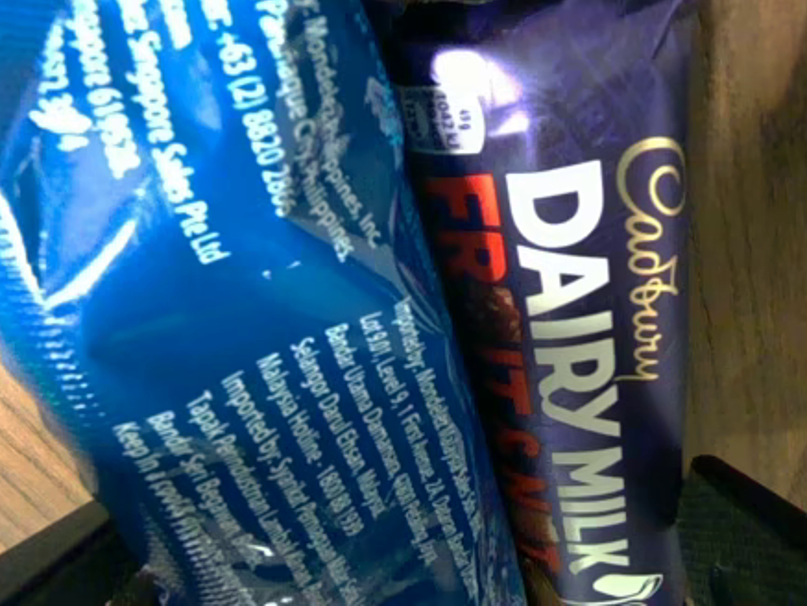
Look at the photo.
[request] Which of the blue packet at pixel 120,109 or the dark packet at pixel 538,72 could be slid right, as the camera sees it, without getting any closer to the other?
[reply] the dark packet
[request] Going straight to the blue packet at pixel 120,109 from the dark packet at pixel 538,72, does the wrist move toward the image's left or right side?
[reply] left
